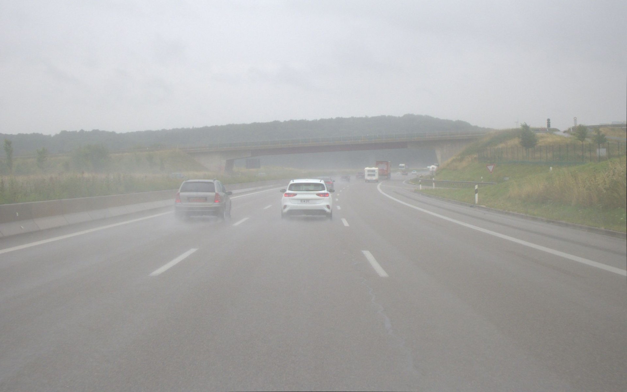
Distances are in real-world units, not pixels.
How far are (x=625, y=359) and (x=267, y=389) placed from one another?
3271mm

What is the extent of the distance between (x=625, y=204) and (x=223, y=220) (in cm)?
1537

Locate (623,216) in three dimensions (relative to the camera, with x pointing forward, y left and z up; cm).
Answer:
(3404, -949, -72)

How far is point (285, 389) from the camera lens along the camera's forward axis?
8.01 meters

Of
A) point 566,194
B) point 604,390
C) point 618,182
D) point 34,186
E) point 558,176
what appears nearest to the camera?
point 604,390

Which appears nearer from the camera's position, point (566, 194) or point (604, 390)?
point (604, 390)

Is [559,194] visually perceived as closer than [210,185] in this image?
No

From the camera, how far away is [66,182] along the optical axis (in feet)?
117

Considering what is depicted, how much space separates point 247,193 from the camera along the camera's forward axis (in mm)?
35945

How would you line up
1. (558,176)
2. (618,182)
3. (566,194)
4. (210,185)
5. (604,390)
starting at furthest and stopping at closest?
(558,176) > (566,194) > (618,182) > (210,185) > (604,390)

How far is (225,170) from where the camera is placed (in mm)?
36052

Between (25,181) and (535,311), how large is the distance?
20.9m

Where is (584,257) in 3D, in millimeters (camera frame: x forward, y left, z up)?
(21340, -5199, -1235)

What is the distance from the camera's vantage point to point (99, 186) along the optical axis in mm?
40186

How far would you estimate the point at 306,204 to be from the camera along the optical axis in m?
37.4

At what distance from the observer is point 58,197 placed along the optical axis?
33.8m

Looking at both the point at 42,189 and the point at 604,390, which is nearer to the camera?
the point at 604,390

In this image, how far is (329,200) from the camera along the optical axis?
37.4m

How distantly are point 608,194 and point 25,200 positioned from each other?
23.8 m

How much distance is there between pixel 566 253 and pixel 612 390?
47.5ft

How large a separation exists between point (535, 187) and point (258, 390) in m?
55.5

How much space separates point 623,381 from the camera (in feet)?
28.0

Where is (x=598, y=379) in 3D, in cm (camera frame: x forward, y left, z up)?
(849, -218, -141)
